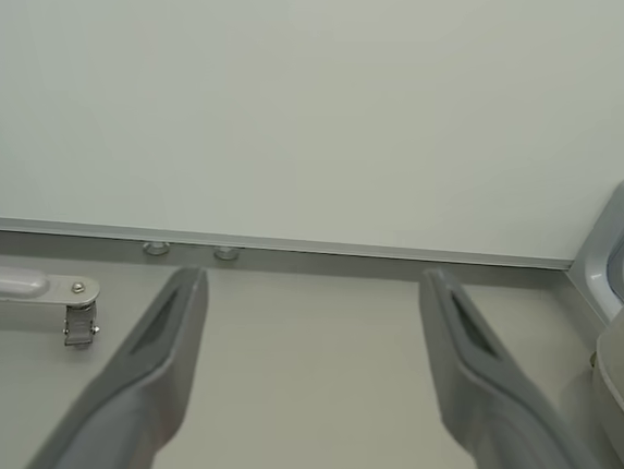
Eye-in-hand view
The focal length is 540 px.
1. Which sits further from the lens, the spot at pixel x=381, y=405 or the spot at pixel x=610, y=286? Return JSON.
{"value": "spot at pixel x=610, y=286"}
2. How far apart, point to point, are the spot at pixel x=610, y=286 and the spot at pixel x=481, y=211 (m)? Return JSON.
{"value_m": 0.274}
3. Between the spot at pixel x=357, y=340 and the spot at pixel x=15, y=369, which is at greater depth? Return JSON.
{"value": "spot at pixel x=357, y=340"}
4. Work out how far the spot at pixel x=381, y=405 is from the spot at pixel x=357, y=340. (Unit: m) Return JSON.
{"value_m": 0.107}
